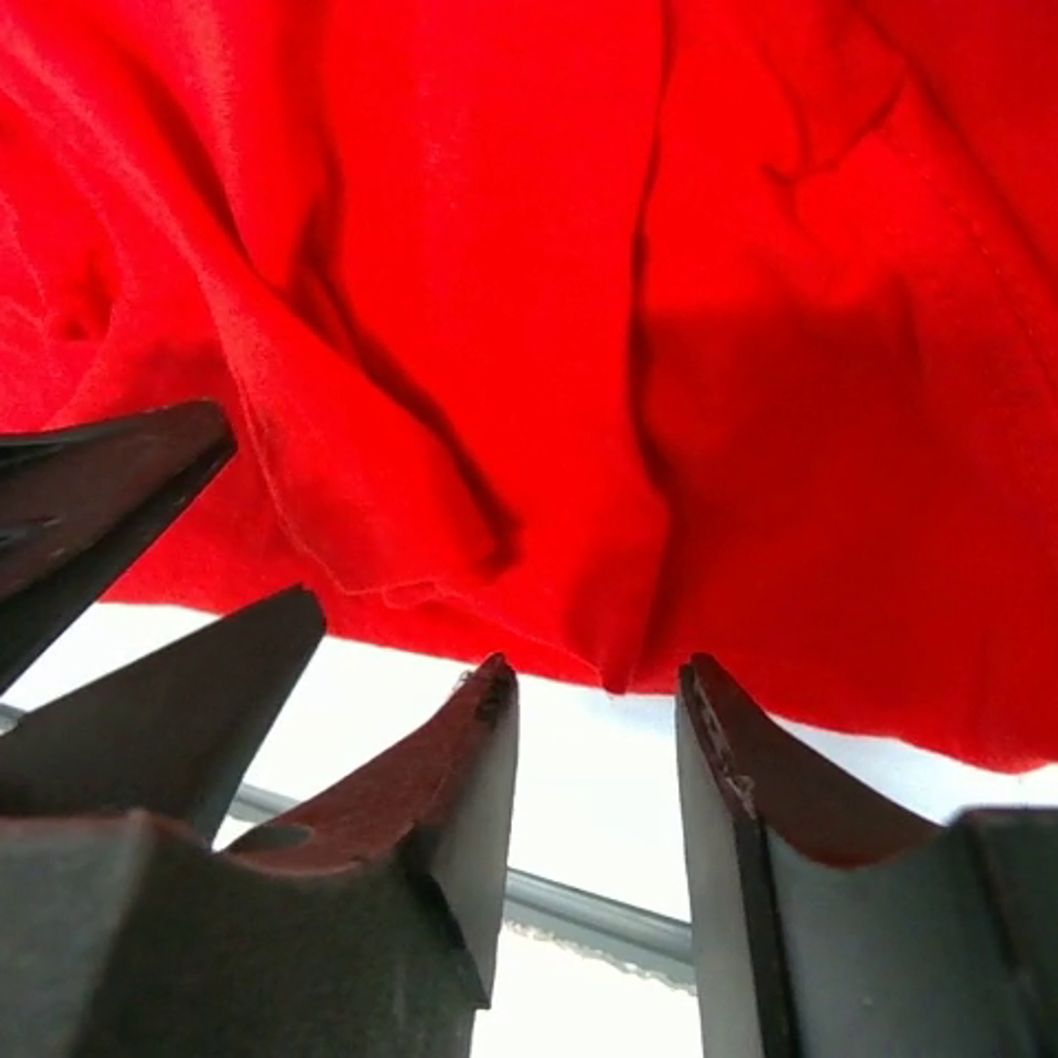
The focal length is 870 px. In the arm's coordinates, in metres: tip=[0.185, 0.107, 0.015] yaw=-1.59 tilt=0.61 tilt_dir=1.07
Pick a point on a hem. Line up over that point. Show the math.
Hem: pixel (613, 640)
Spot straight below the gripper: (626, 630)
Offset right in the image ≈ -0.002 m
Offset up in the image ≈ -0.003 m
Image right, in the arm's axes = (cos(yaw), sin(yaw)) = (cos(-1.59), sin(-1.59)) = (-0.019, -1.000)
Image up, in the arm's axes = (-sin(yaw), cos(yaw)) = (1.000, -0.019)
Move = offset right · image right + offset up · image up = -0.002 · (-0.019, -1.000) + (-0.003) · (1.000, -0.019) = (-0.003, 0.002) m
New position = tip + move = (0.185, 0.107) + (-0.003, 0.002) = (0.182, 0.109) m
Length of the move = √((-0.003)² + 0.002²) = 0.004 m
Lined up before the move (within 0.02 m)? 0.004 < 0.02, so yes
